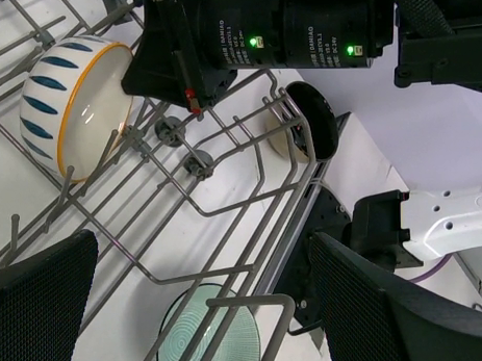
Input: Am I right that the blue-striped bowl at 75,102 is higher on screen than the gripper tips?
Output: yes
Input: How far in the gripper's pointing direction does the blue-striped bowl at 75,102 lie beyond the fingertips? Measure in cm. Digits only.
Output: 14.2
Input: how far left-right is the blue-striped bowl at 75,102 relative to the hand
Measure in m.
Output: 0.094 left
